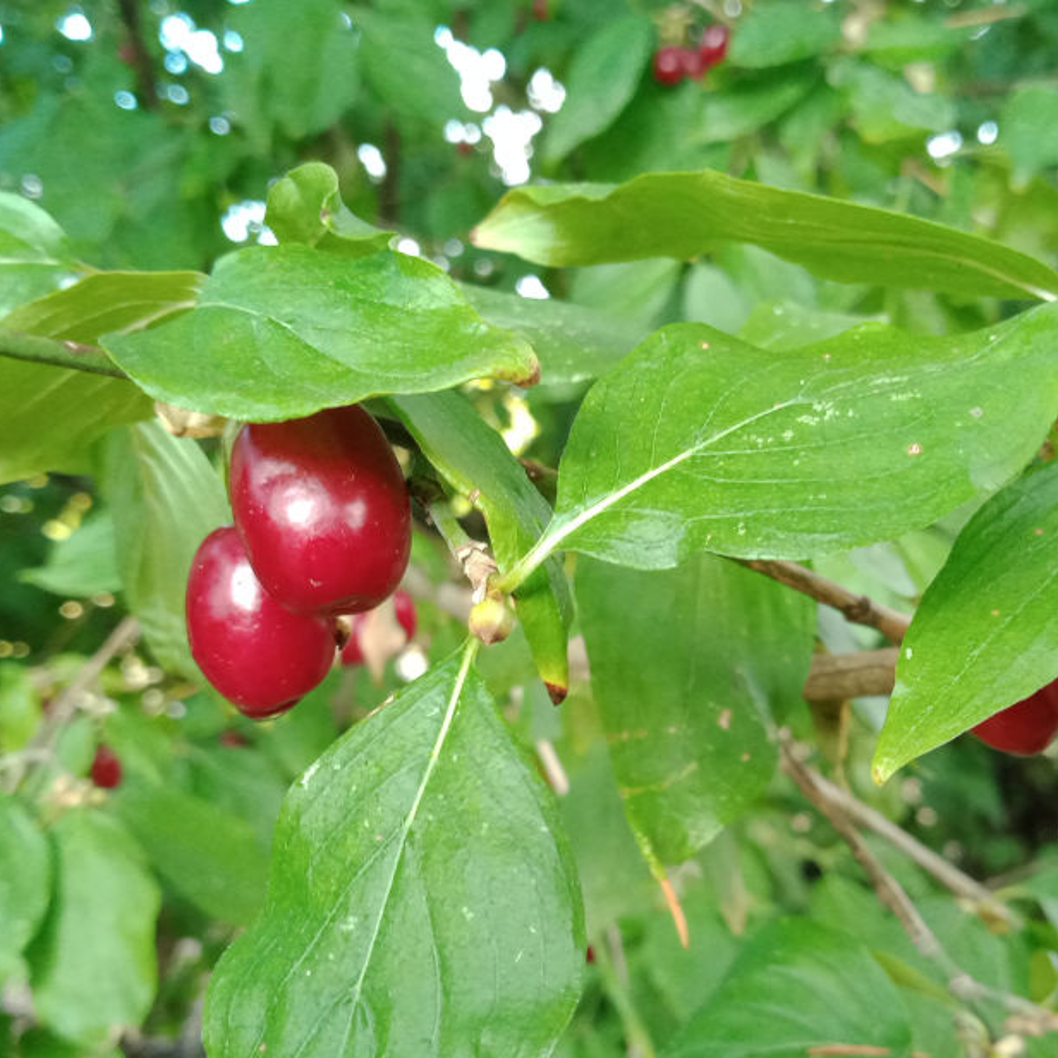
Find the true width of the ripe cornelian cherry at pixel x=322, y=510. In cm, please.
1.4 cm.
